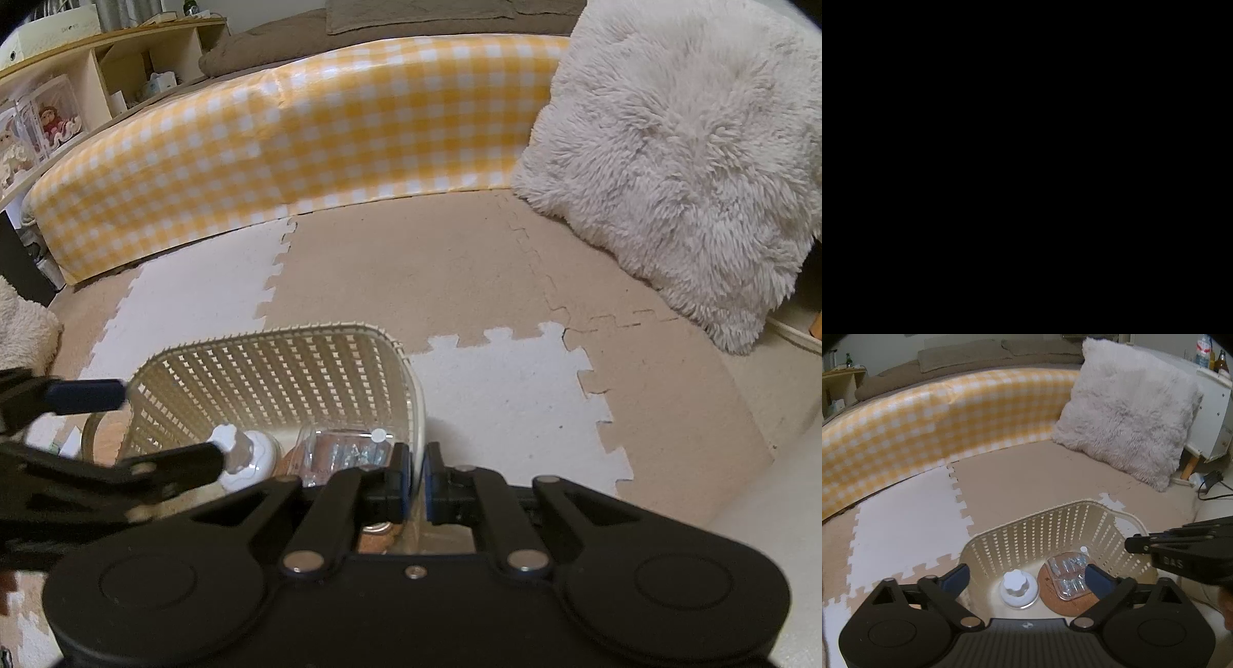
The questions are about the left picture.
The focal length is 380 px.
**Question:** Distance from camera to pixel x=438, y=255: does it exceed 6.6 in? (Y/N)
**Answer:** Y

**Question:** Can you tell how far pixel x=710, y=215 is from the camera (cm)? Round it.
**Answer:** around 24 cm

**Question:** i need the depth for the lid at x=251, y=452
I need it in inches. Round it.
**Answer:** around 9 in

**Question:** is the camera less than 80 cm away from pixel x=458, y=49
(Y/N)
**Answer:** Y

